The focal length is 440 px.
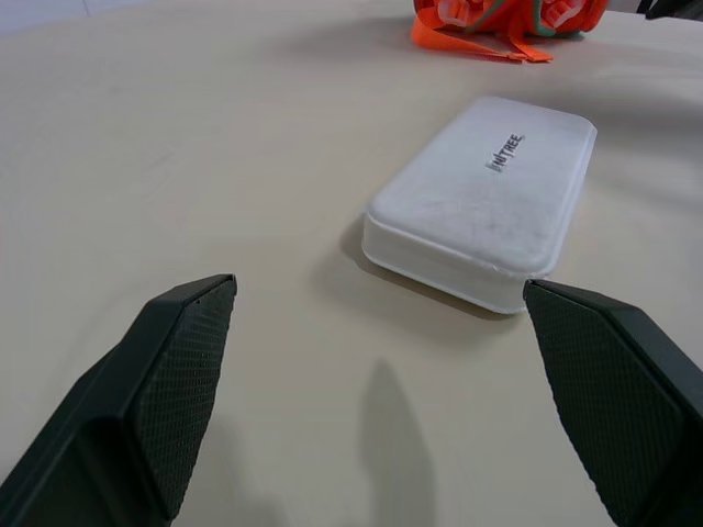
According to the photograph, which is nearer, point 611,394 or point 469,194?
point 611,394

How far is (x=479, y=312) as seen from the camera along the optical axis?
6.73 inches

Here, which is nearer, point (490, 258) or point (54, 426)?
point (54, 426)

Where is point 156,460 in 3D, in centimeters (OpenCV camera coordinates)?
(-2.8, 2.9, 6.3)

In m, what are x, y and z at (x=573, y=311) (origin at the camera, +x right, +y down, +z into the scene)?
(0.042, 0.009, 0.082)

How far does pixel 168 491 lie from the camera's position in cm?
6.6

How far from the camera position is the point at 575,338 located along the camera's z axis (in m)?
0.081

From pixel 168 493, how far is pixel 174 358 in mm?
21

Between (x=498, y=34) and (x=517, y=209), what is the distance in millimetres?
388

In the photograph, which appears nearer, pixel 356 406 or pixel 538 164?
pixel 356 406

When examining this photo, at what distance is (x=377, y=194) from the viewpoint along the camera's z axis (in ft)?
0.621

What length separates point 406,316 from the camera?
0.171 metres

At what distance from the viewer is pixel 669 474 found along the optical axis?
0.192 feet

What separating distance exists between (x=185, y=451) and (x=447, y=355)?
106 millimetres

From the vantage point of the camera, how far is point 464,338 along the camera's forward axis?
0.533 ft

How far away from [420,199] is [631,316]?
0.406 ft

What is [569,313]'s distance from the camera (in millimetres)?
83

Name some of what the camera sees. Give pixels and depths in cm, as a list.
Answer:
- box (483, 198): 19.0 cm
